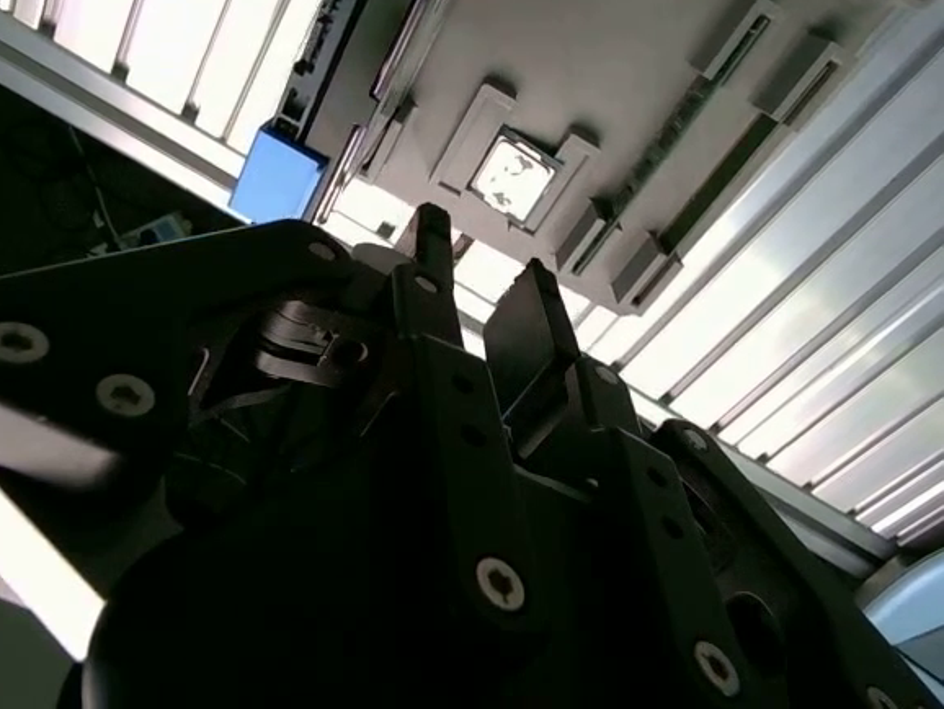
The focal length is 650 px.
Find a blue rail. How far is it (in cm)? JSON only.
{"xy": [278, 177], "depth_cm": 18.0}
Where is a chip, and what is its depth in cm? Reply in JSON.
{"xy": [518, 177], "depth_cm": 31.9}
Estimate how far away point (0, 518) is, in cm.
6.6
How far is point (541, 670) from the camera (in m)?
0.066
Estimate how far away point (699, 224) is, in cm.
31.8
